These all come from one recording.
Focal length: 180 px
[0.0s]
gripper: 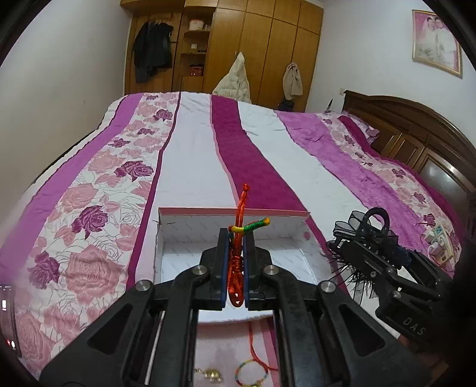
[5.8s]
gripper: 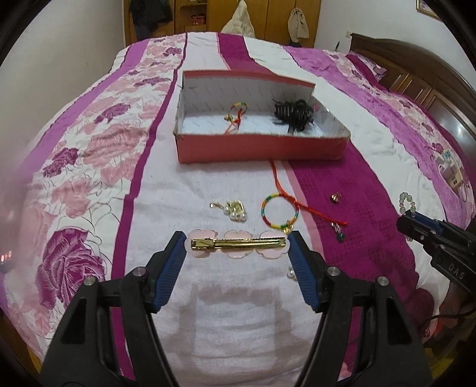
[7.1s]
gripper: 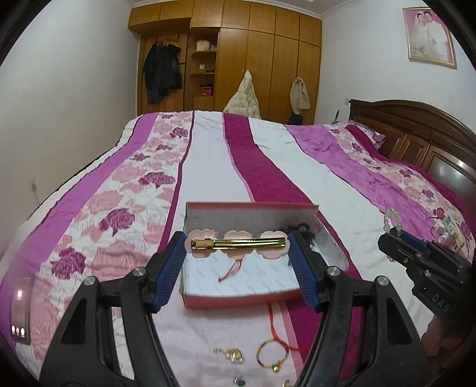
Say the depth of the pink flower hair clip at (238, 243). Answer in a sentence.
Measured from the camera, the pink flower hair clip at (238, 243) is 0.11 metres away.
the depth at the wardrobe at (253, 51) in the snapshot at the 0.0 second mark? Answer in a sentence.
The wardrobe at (253, 51) in the snapshot at the 0.0 second mark appears at a camera distance of 1.94 metres.
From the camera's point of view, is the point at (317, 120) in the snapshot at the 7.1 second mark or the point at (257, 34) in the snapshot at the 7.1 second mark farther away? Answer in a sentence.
Comparing the point at (257, 34) in the snapshot at the 7.1 second mark with the point at (317, 120) in the snapshot at the 7.1 second mark, the object at greater depth is the point at (317, 120) in the snapshot at the 7.1 second mark.
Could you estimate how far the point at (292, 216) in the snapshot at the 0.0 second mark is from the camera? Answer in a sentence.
The point at (292, 216) in the snapshot at the 0.0 second mark appears at a camera distance of 0.32 metres.
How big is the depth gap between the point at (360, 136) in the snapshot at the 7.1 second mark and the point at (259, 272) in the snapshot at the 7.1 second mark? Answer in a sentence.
Depth-wise, the point at (360, 136) in the snapshot at the 7.1 second mark exceeds the point at (259, 272) in the snapshot at the 7.1 second mark by 0.99 metres.
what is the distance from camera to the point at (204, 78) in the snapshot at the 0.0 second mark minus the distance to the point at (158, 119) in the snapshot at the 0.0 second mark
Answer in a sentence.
The depth of the point at (204, 78) in the snapshot at the 0.0 second mark exceeds that of the point at (158, 119) in the snapshot at the 0.0 second mark by 1.24 metres.
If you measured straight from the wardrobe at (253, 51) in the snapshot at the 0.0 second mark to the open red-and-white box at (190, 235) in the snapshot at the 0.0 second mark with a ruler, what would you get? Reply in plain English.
Straight-line distance, the wardrobe at (253, 51) in the snapshot at the 0.0 second mark to the open red-and-white box at (190, 235) in the snapshot at the 0.0 second mark: 2.56 metres.
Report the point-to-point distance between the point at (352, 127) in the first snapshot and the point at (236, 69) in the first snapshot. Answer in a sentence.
Measured in 3D, the distance from the point at (352, 127) in the first snapshot to the point at (236, 69) in the first snapshot is 1.58 metres.
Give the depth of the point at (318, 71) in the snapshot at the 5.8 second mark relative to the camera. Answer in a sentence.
The point at (318, 71) in the snapshot at the 5.8 second mark has a depth from the camera of 0.87 metres.
